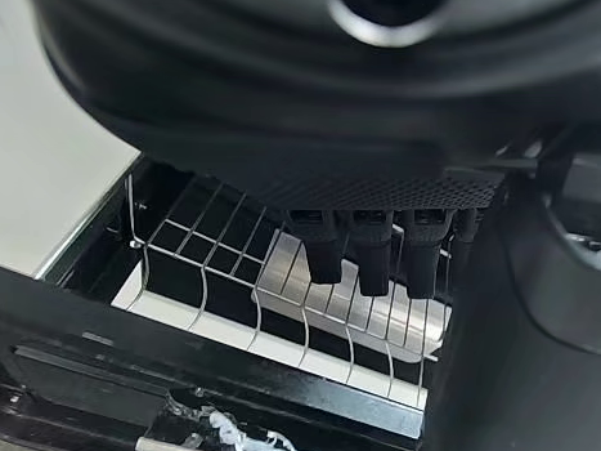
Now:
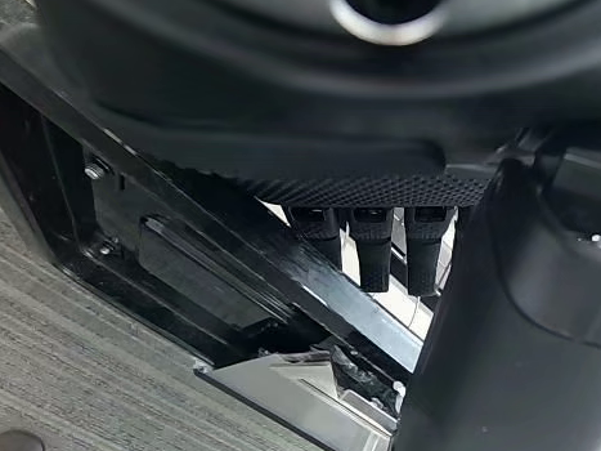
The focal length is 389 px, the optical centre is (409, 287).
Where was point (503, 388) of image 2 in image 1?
on the gripper
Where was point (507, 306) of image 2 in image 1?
on the gripper
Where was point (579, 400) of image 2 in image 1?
on the gripper
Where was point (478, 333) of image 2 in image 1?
on the gripper
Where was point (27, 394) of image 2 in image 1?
out of view
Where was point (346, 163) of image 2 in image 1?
on the gripper
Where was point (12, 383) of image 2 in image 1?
out of view
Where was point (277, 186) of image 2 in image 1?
on the gripper
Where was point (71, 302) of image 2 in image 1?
out of view
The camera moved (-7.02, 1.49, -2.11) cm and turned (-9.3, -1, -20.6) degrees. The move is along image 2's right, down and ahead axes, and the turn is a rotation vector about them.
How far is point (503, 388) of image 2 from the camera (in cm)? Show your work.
In image 1: it moves with the camera, so can't triangulate
Depth ≈ 6.1 cm
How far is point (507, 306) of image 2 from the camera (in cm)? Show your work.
In image 1: it moves with the camera, so can't triangulate
Depth ≈ 5.7 cm
